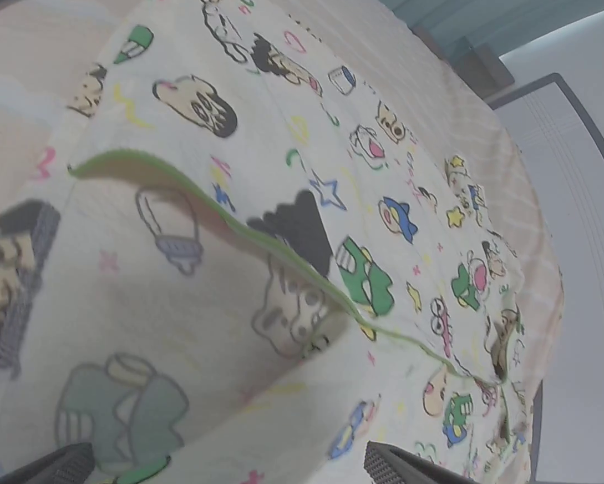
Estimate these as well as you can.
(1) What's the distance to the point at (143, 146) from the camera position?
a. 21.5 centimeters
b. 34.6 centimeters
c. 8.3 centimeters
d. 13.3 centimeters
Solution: c
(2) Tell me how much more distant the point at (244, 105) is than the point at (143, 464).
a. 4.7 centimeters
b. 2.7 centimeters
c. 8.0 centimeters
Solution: c
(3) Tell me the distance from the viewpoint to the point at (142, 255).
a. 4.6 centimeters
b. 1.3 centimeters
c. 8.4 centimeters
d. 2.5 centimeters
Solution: c
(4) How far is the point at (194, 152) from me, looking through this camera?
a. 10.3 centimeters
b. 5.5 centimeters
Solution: a
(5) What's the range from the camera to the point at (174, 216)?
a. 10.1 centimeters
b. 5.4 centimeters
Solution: a
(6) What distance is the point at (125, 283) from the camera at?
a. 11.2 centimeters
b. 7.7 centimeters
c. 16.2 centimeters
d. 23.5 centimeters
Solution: b
